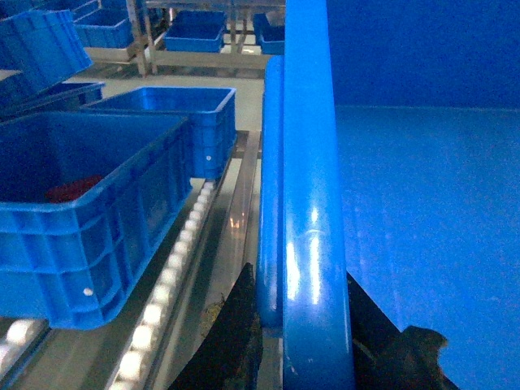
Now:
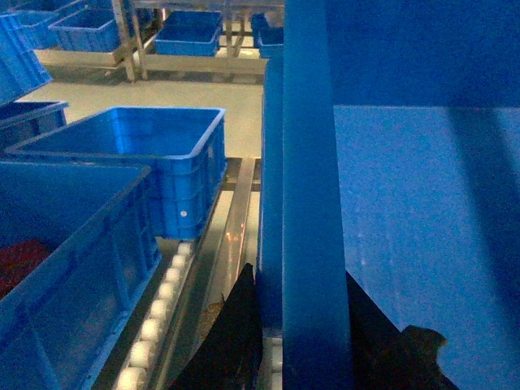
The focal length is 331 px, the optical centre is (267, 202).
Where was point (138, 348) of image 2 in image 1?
[184, 232]
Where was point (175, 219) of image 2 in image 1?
[202, 162]
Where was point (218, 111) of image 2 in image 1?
[230, 90]
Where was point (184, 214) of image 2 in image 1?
[209, 158]
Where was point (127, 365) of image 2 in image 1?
[178, 241]
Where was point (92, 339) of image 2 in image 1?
[157, 219]
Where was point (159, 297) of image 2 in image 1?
[194, 210]
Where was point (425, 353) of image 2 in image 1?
on the gripper
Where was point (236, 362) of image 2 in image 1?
on the gripper
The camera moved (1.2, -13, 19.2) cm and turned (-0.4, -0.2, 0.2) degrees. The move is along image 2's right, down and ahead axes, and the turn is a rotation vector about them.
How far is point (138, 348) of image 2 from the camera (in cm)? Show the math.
In image 1: (184, 232)
Lens distortion: small
Corrected for the turn = (184, 232) rotated by (0.4, 0.2, -0.2) degrees = (185, 230)
Shift in y = 230 − 348 = -118 px
Pixels from centre = 230 − 202 = 28 px
Depth = (focal length × move down − pixels from centre × move ahead) ÷ shift = (331 × (-13) − 28 × 19.2) ÷ (-118) = (-4303 − 537.6) ÷ (-118) = -4840.6 ÷ (-118) = 41.0 cm
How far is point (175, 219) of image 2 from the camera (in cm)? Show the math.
In image 1: (202, 162)
Lens distortion: small
Corrected for the turn = (202, 162) rotated by (0.4, 0.2, -0.2) degrees = (203, 160)
Shift in y = 160 − 219 = -59 px
Pixels from centre = 160 − 202 = -42 px
Depth = (focal length × move down − pixels from centre × move ahead) ÷ shift = (331 × (-13) − (-42) × 19.2) ÷ (-59) = (-4303 − (-806.4)) ÷ (-59) = -3496.6 ÷ (-59) = 59.3 cm
